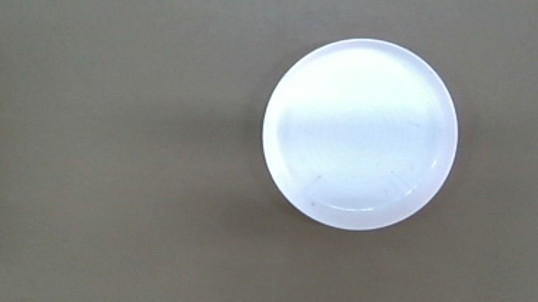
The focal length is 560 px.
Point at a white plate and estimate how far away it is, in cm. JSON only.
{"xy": [359, 122], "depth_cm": 53.4}
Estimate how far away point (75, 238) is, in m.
0.556
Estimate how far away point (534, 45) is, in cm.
52.1
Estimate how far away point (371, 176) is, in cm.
54.7
